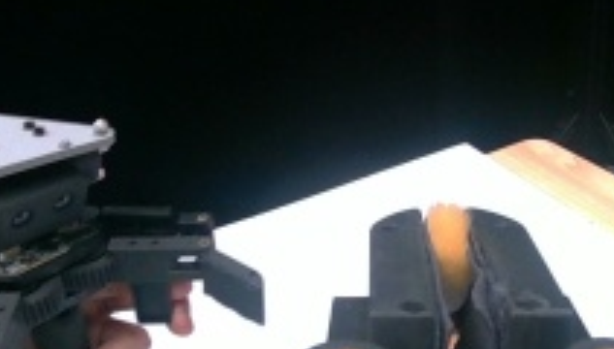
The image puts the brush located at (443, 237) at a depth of 9.8 centimetres.
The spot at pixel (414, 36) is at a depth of 134.6 centimetres.
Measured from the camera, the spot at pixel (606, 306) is 43.4 centimetres away.
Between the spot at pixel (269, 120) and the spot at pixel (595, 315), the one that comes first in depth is the spot at pixel (595, 315).
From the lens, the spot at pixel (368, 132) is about 138.2 centimetres away.
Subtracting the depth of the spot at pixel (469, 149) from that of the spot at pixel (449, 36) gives 70.0 centimetres.
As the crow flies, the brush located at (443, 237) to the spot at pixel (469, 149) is 60.5 centimetres.
